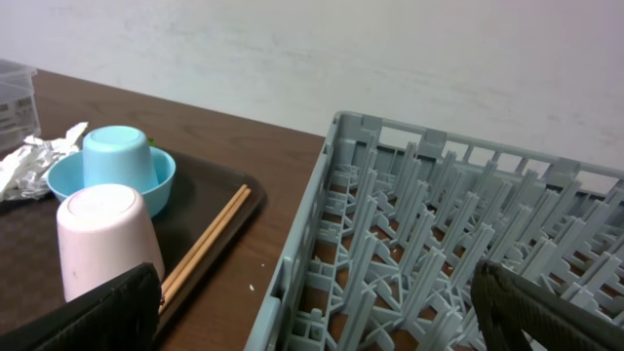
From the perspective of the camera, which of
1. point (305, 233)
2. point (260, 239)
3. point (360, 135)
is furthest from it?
point (360, 135)

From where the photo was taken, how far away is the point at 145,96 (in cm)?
65.9

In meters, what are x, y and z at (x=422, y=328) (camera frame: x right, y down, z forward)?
(0.097, 0.131, 0.268)

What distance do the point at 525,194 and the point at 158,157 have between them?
46.1cm

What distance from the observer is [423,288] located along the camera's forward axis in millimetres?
254

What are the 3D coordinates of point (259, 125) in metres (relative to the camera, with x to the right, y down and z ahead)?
(-0.096, -0.095, 0.619)

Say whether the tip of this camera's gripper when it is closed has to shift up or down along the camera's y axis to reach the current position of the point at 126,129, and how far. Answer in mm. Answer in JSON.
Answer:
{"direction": "up", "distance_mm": 81}

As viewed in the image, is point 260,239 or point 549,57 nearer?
point 260,239

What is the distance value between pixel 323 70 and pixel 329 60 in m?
0.020

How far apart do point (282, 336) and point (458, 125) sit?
486 millimetres

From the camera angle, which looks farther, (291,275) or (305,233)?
(305,233)

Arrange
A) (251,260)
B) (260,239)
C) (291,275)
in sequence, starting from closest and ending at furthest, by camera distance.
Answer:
(291,275) → (251,260) → (260,239)

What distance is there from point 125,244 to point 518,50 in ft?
1.905

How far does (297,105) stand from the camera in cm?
60.4

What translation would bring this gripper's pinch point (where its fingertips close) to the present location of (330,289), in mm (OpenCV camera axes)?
(20, 73, 202)

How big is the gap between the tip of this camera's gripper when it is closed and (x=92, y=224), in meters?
0.188

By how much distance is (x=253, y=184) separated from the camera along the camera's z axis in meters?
0.424

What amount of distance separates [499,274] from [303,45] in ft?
1.768

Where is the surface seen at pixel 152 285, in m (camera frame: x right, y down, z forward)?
(-0.046, 0.033, 0.092)

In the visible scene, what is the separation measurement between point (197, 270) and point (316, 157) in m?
0.296

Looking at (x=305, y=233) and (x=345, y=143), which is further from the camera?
(x=345, y=143)

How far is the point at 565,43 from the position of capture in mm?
471

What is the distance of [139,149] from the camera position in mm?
309

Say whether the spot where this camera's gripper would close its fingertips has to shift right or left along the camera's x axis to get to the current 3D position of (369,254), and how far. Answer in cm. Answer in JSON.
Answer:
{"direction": "right", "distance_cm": 4.7}

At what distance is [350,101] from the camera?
0.580 m

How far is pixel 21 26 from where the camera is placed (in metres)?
0.657

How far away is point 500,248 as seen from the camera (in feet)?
1.162
